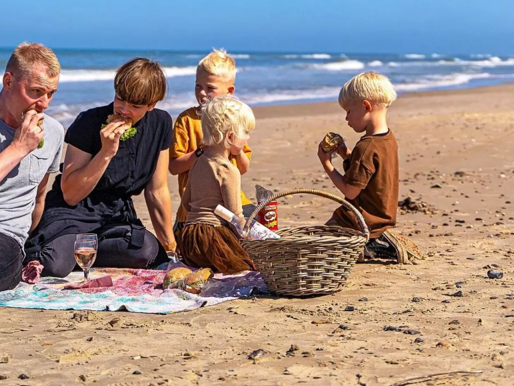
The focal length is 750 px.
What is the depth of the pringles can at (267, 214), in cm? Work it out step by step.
Opposite edges: (272, 201), (272, 230)
Physical size ≈ 21.3 cm
Size in pixels = 230 - 201 = 29 px
Distance = focal length · physical size / size in pixels = 750 · 21.3 / 29 = 550.9 cm
